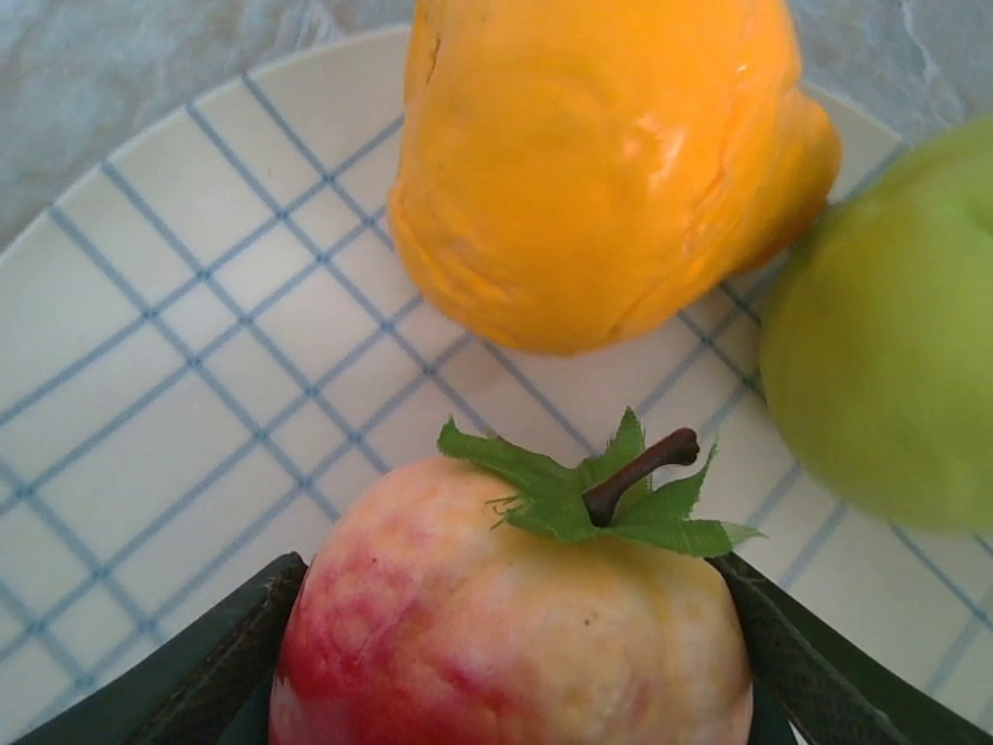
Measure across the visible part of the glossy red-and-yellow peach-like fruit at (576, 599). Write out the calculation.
Physical size ≈ 5.5 cm
Edges: (297, 599), (730, 599)
Size in the image = 730 - 297 = 433 px
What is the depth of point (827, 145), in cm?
10.3
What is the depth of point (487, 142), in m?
0.080
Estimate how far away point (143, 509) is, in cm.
10.9
